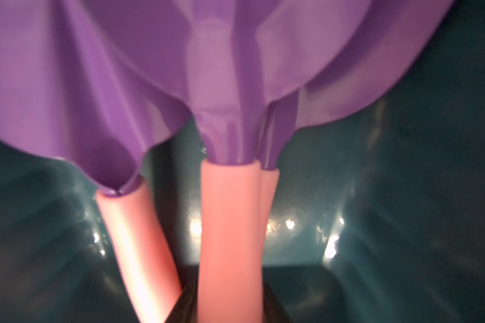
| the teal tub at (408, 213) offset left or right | 7 cm to the right |
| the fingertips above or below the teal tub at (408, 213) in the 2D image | below |
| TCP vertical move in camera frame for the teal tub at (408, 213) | up |
